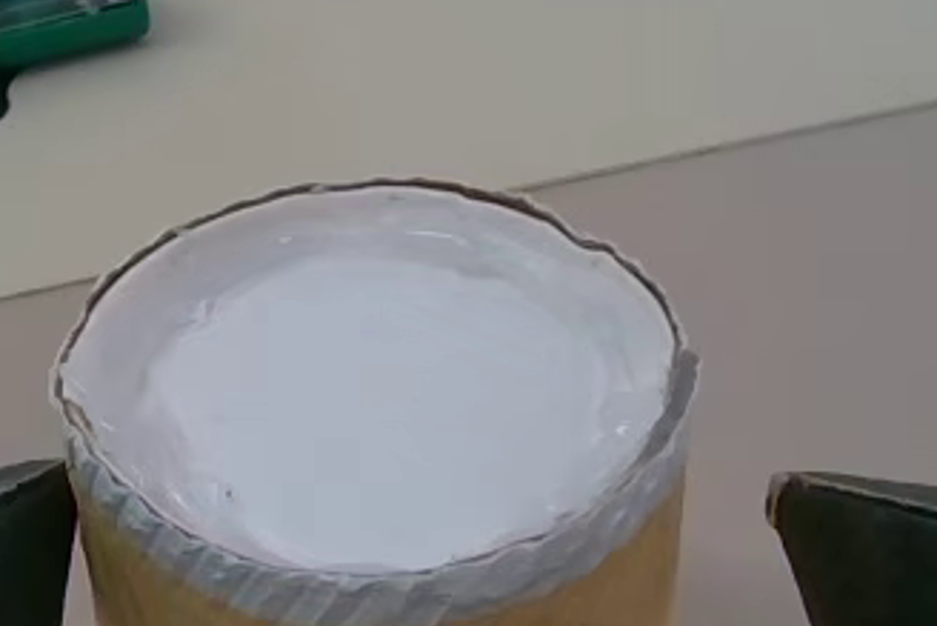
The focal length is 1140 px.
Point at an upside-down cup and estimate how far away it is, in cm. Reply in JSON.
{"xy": [381, 581], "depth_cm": 7.9}
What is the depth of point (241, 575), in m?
0.081
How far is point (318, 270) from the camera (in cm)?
10.8
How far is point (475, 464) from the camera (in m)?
0.087
